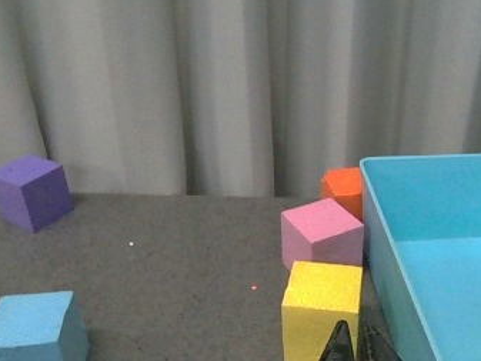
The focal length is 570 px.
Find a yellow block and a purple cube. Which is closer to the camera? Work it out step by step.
Yellow block: pixel (324, 290), depth ≈ 44.9 cm
Purple cube: pixel (29, 187), depth ≈ 62.2 cm
Comparison: 44.9 < 62.2
Closer to the camera: yellow block
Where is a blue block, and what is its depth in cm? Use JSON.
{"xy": [32, 347], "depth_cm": 40.2}
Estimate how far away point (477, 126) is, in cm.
67.3
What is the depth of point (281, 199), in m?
0.708
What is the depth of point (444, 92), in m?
0.656
